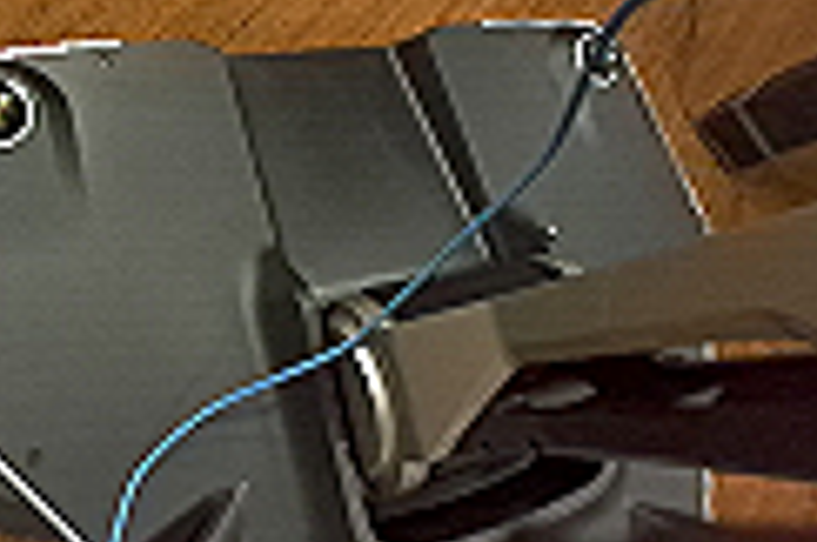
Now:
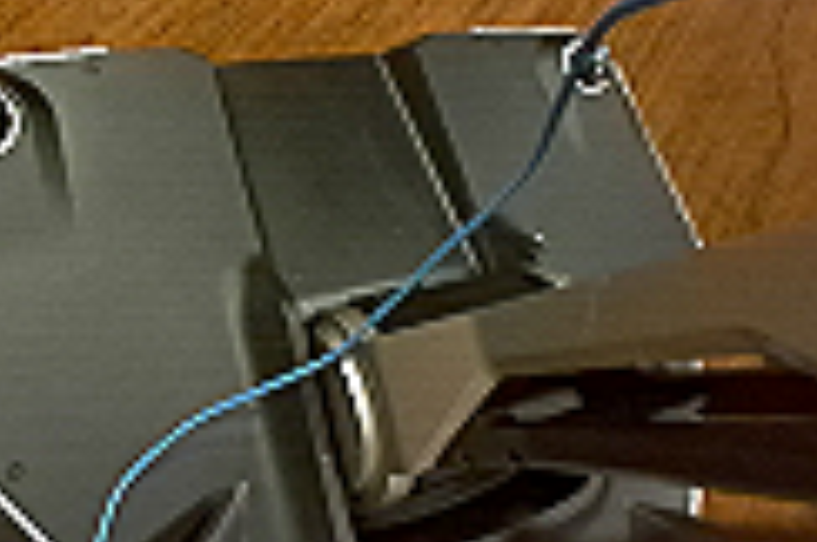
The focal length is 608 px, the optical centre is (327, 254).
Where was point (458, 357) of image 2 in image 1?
[476, 344]
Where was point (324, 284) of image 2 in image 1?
[338, 272]
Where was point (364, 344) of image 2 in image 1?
[378, 332]
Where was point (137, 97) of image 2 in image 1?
[151, 88]
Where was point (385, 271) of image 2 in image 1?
[398, 258]
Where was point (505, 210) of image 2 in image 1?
[518, 202]
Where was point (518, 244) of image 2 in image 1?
[530, 232]
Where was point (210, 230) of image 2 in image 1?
[224, 220]
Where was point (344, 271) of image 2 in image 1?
[358, 258]
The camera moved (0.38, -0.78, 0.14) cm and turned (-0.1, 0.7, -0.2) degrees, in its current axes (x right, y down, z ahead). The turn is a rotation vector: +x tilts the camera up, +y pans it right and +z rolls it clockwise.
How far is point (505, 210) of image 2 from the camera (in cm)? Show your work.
Same point in image 1: (518, 202)
Lens distortion: small
Corrected for the turn = (518, 202) rotated by (0.1, -0.7, 0.2) degrees = (510, 202)
Parallax in y = 202 - 210 = -8 px, too small to triangulate
Depth by eye ~ 52.0 cm
